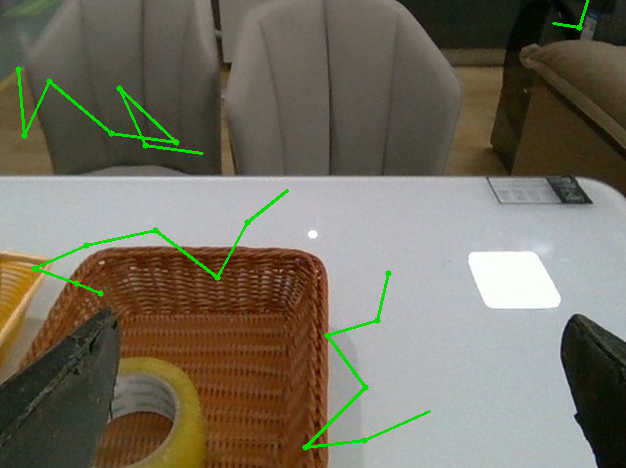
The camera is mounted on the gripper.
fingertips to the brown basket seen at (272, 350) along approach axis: 30.2 cm
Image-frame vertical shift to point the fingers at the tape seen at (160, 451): down
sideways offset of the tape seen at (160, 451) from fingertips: left by 10.5 cm
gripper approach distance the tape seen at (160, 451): 16.3 cm
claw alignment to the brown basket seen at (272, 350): left by 3.3 cm, then down by 30.7 cm
